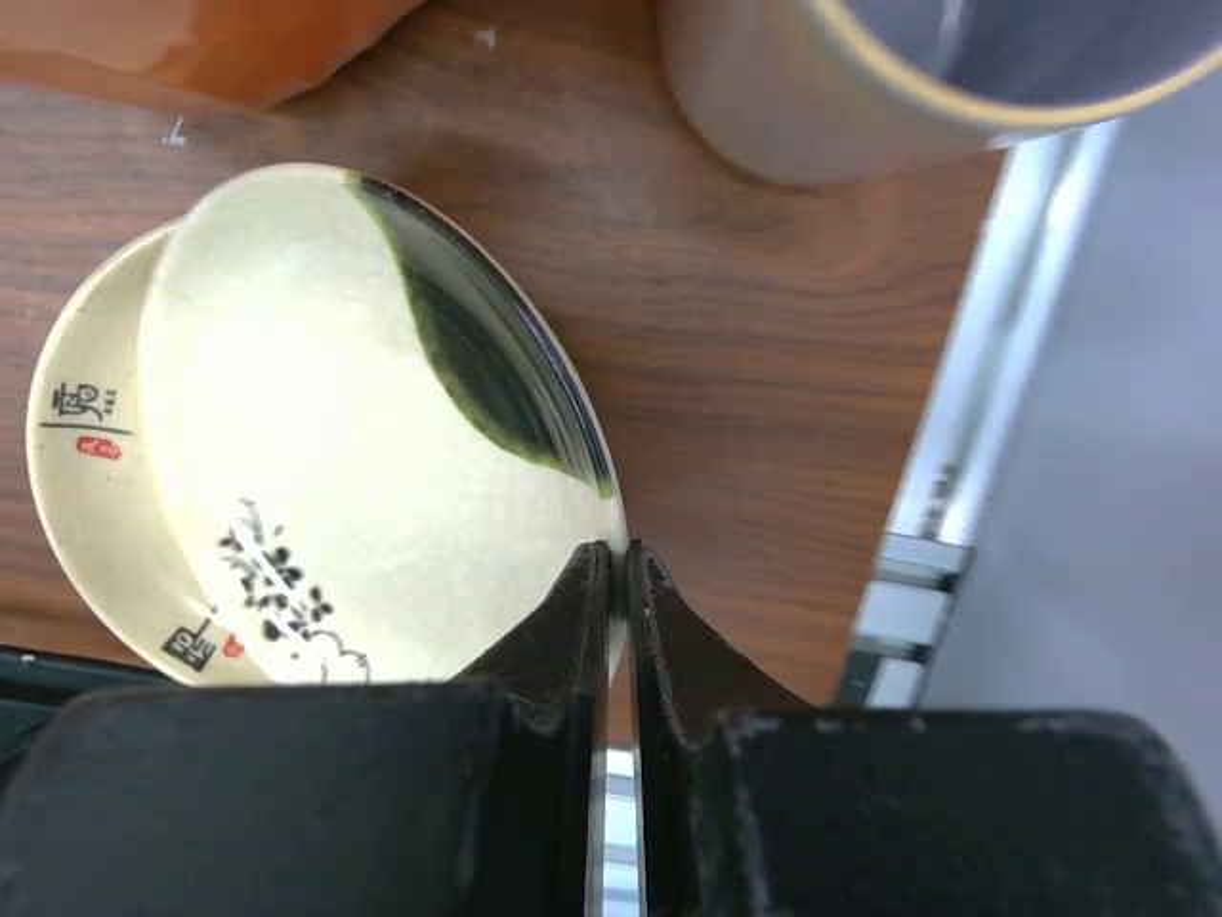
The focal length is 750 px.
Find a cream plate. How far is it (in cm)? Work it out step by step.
Location: (107, 533)
Edge pixels: (86, 279), (168, 672)
Apparent size = sqrt((168 - 86)^2 + (672 - 279)^2) = 401 px
Actual size: about 11.2 cm
Distance from the camera = focal length * actual size / apparent size = 750 * 11.2 / 401 = 20.9 cm
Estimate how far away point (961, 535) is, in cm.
26.5
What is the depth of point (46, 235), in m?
0.205
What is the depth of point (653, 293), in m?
0.218
